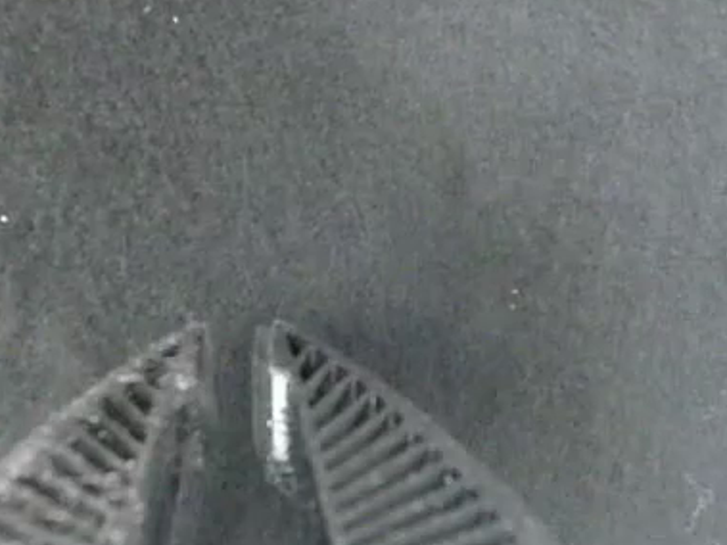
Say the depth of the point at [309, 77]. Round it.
17 cm or so.
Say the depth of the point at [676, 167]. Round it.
20 cm or so.
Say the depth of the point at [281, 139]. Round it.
16 cm or so.
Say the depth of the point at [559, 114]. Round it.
19 cm or so.
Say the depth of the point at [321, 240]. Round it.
16 cm or so.
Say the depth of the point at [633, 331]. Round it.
19 cm or so.
